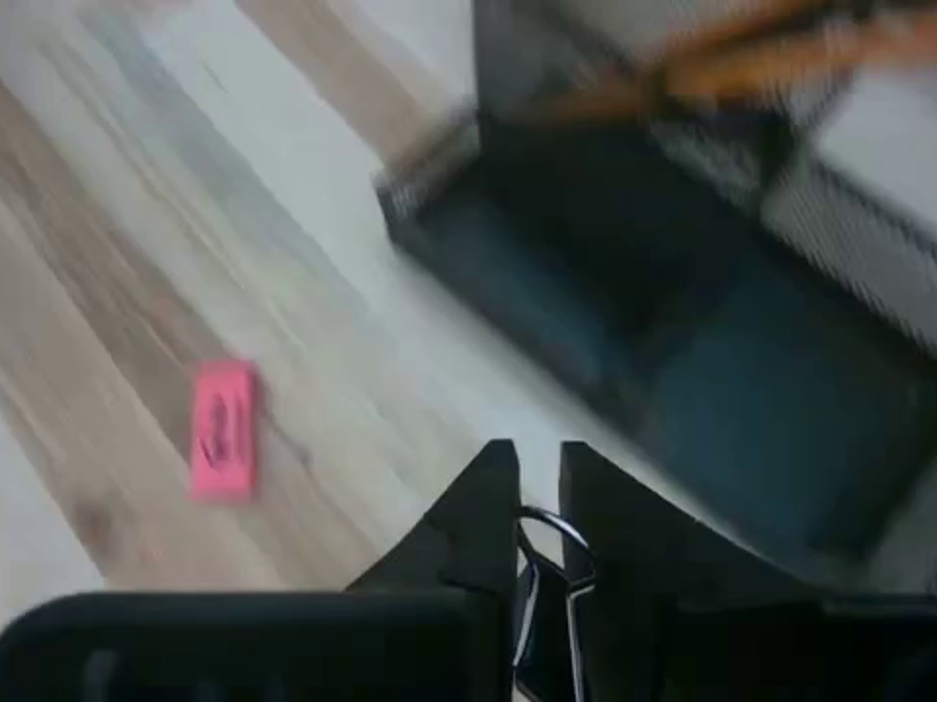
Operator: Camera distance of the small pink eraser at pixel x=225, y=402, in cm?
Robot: Approx. 22.9 cm.
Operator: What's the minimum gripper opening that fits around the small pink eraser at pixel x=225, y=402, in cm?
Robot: Approx. 2.2 cm.
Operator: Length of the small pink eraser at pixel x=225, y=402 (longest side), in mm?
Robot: Approx. 52 mm.
